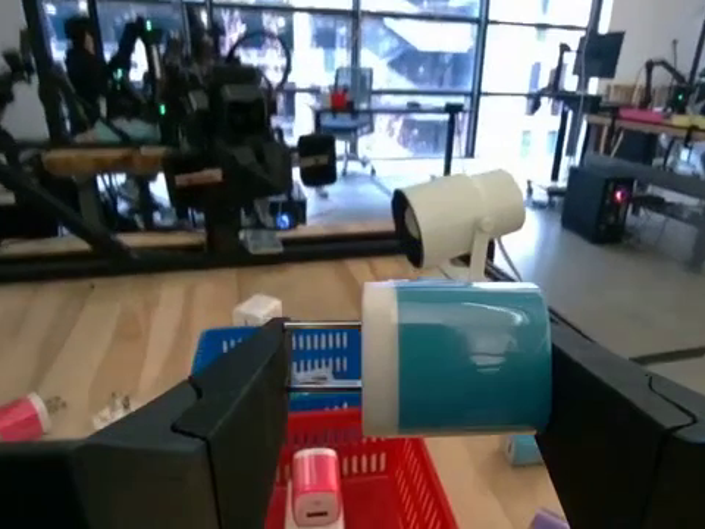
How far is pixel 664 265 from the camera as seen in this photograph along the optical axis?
2.868m

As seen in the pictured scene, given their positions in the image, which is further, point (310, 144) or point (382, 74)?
point (382, 74)

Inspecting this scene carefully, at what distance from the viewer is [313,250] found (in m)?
0.749

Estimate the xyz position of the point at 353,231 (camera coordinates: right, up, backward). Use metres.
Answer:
(0.002, 0.057, -0.821)

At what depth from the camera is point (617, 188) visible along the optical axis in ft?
10.106

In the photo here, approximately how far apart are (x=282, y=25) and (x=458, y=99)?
175.9 cm

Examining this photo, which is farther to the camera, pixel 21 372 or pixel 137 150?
pixel 137 150

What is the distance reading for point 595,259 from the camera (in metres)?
2.927

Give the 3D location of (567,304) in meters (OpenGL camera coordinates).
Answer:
(1.074, -0.201, -2.362)

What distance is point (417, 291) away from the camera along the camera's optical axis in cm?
8.9

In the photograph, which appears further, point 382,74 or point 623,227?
point 382,74

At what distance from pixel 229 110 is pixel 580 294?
7.820 ft

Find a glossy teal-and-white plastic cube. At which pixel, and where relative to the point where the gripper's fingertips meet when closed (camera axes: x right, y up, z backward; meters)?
(458, 360), offset (0.005, 0.001, 0.026)

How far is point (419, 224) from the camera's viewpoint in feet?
1.917

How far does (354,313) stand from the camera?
596 millimetres

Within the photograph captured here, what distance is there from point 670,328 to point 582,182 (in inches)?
54.60

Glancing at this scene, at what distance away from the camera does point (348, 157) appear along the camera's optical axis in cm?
425.2

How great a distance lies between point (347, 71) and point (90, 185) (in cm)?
304.8
